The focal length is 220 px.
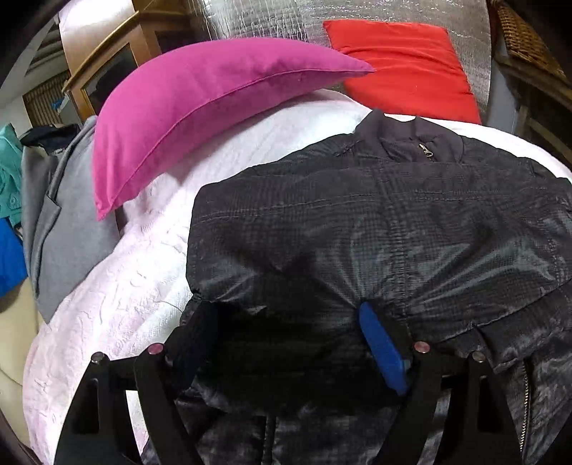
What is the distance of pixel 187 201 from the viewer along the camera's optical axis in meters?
0.277

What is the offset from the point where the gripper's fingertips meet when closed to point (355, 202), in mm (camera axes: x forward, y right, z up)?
(14, 46, 64)

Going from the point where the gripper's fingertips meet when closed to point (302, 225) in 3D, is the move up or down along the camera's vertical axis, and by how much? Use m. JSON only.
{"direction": "up", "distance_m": 0.047}

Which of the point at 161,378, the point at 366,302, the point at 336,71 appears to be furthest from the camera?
the point at 336,71

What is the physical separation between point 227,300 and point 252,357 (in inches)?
1.43

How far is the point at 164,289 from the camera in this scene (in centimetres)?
18.1

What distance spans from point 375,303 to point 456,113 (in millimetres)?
621

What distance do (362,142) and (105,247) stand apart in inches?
16.26

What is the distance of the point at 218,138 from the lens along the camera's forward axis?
0.280 metres

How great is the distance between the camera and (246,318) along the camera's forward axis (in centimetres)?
12.2

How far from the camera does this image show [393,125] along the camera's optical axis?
11.42 inches

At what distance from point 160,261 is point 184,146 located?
0.432 feet

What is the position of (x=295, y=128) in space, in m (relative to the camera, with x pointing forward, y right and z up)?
(0.294, 0.010, 0.172)

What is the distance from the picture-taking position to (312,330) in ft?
0.371

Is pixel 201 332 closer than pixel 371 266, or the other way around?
pixel 201 332

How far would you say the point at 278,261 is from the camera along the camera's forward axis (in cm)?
13.1

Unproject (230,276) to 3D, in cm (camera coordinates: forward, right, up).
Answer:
(12.5, -3.4, -1.9)

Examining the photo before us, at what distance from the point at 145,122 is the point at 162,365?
0.709ft

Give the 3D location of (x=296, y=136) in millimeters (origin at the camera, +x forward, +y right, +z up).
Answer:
(291, 11, 156)

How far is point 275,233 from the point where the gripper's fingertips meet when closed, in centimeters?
4.5

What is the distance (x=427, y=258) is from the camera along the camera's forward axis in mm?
111

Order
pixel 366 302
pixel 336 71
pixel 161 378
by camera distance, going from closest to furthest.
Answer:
pixel 161 378 < pixel 366 302 < pixel 336 71

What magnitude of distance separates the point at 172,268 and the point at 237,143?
191mm

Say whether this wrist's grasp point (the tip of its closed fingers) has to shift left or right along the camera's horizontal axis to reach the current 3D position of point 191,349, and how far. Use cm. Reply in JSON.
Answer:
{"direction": "left", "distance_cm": 3.9}

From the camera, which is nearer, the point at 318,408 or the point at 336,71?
the point at 318,408

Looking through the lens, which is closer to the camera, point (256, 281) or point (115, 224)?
point (256, 281)

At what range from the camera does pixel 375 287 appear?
0.378ft
